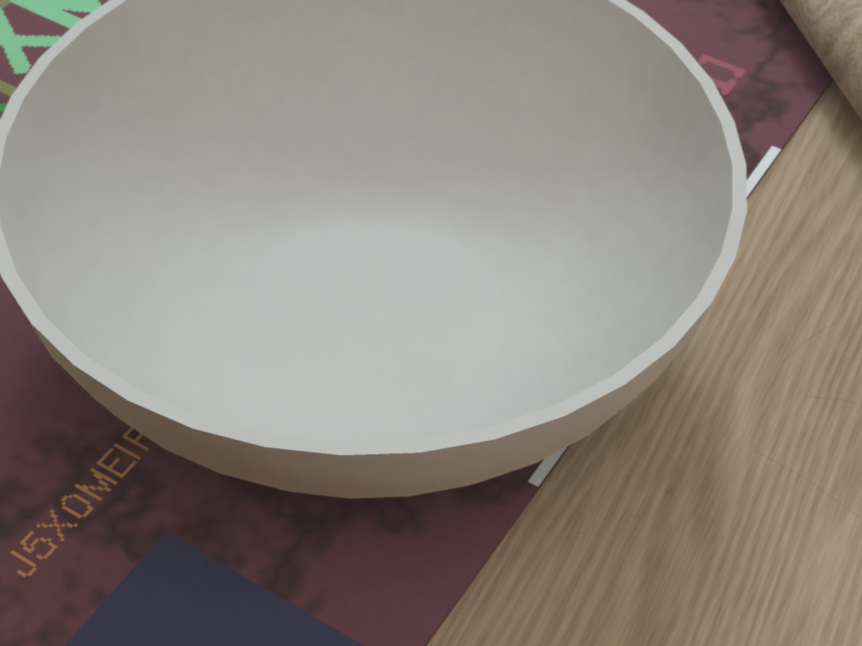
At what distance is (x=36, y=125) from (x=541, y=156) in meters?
0.123

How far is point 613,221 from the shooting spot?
0.378 meters

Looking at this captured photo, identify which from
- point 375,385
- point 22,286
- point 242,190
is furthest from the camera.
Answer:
point 242,190

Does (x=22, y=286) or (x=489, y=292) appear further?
(x=489, y=292)

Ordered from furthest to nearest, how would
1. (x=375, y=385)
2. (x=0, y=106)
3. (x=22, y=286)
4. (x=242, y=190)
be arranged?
(x=0, y=106)
(x=242, y=190)
(x=375, y=385)
(x=22, y=286)

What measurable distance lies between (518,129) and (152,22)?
0.307 ft

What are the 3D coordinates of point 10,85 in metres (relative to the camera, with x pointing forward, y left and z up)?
(0.437, 0.116, 0.066)

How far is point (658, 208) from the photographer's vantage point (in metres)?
0.367

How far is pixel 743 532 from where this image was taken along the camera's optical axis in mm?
345

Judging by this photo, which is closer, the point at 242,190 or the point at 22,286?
the point at 22,286

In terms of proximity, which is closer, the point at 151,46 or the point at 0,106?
the point at 151,46

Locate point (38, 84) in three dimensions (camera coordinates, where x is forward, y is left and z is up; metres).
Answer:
(0.353, 0.087, 0.053)

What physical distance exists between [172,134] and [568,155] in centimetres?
9.8

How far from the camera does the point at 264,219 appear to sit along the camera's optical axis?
39.6cm

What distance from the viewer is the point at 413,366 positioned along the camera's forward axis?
36.7 cm

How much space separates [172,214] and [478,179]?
77 mm

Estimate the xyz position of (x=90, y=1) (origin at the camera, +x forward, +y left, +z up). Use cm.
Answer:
(46.2, 9.9, 9.4)

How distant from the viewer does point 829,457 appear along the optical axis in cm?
35.9

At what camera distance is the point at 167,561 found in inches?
13.22

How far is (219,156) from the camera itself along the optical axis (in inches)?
15.58

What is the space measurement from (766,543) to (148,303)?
5.91 inches

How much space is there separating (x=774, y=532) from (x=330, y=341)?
0.110 meters

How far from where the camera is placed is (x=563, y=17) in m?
0.386
